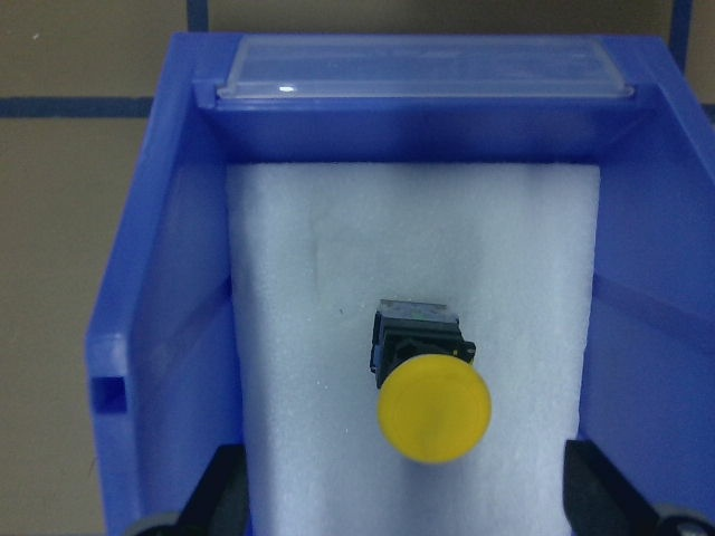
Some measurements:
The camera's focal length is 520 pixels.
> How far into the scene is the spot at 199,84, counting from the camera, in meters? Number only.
0.190
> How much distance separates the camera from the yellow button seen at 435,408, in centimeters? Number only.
17.0
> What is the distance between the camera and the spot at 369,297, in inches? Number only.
9.6
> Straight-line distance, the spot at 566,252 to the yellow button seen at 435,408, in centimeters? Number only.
11.7
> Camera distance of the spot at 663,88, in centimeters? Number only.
19.5
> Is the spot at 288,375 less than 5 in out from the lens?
No.
